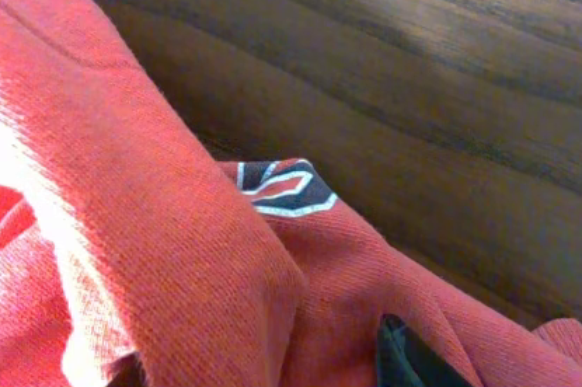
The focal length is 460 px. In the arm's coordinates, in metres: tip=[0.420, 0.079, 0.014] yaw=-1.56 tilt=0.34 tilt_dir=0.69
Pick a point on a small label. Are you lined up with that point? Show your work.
Small label: pixel (285, 187)
Where the gripper would land: (282, 354)
Gap right in the image: about -0.003 m
Gap up in the image: about 0.032 m
Image right, in the arm's axes = (cos(yaw), sin(yaw)) = (cos(-1.56), sin(-1.56)) = (0.011, -1.000)
Image up, in the arm's axes = (-sin(yaw), cos(yaw)) = (1.000, 0.011)
Move = gap right * image right + gap up * image up = -0.003 * (0.011, -1.000) + 0.032 * (1.000, 0.011) = (0.032, 0.003) m
Goal = tip + move = (0.420, 0.079) + (0.032, 0.003) = (0.452, 0.082) m
Distance to move = sqrt(0.032^2 + 0.003^2) = 0.032 m
Lined up (within 0.02 m)? 0.032 >= 0.02, so no
